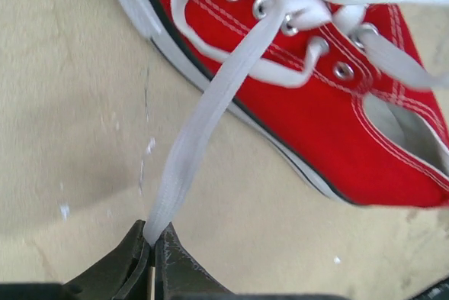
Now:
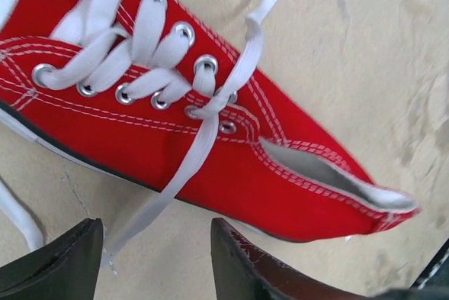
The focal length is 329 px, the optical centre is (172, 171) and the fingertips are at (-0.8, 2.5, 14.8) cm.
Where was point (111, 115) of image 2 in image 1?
[240, 27]
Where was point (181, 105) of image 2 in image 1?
[307, 35]
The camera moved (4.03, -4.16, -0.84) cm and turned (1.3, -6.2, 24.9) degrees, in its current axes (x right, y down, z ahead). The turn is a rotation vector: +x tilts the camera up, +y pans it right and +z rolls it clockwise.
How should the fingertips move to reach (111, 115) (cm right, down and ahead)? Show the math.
Match in image 1: (240, 27)
Lens distortion: small
With the camera's turn undone = (240, 27) rotated by (-1.3, 6.2, -24.9) degrees = (209, 10)
Shift in y = 10 - 115 = -105 px
Pixels from centre = 10 - 171 = -161 px
Depth = (focal length * move down - pixels from centre * move ahead) / shift = (329 * (-4.16) - (-161) * (-0.84)) / (-105) = (-1368.64 - 135.24) / (-105) = -1503.88 / (-105) = 14.3 cm
Right of the camera = (x - centre x) * depth / focal length = (111 - 172) * 14.3 / 329 = -2.7 cm
Down from the camera = (y - centre y) * depth / focal length = (115 - 171) * 14.3 / 329 = -2.4 cm
Offset = (right, down, depth) - fingertips = (-2.7, -2.4, 14.3) - (-0.8, 2.5, 14.8) = (-1.9, -4.9, -0.5) cm
If I closed now, would that point be between the fingertips? no
